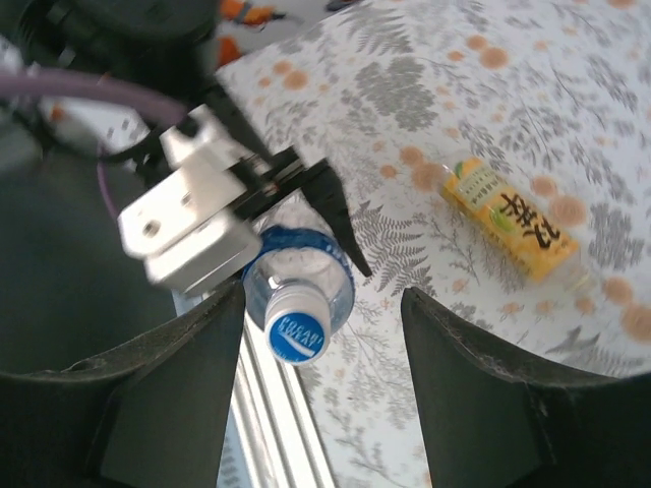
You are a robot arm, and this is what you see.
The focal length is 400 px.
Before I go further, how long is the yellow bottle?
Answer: About 0.235 meters, I think.
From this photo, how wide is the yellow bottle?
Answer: It measures about 0.058 meters.
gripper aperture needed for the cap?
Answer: I'd put it at 0.029 meters.
